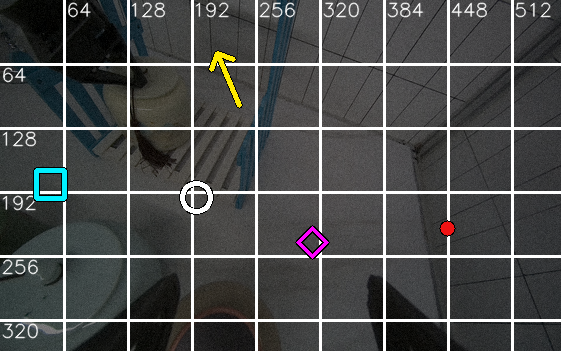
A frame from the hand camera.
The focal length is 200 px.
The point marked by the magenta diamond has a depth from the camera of 36.0 centimetres.
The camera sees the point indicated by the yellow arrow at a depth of 57.1 centimetres.
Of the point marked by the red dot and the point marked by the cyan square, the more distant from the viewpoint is the point marked by the red dot.
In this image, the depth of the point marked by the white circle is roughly 36.2 centimetres.
